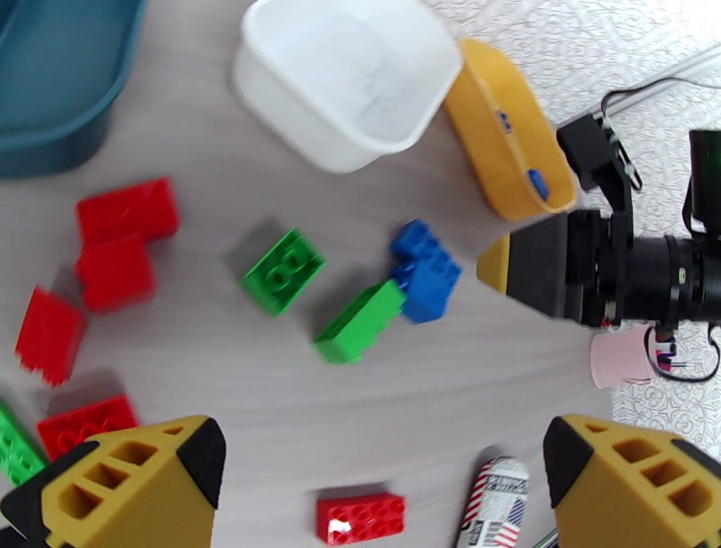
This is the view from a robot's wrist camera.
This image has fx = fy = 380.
Which side of the blue brick located at column 426, row 282, left or right in the image, would need padding to protect it from a sideways knock against the green brick located at column 287, row 269?
left
Would the right arm have the shorter reach to the blue plate located at column 78, row 86, if arms stood at the photo's left and right edges?
no
To centre the blue plate located at column 78, row 86 in a zoomed-in view, which direction should the view window pan, left or right?
left
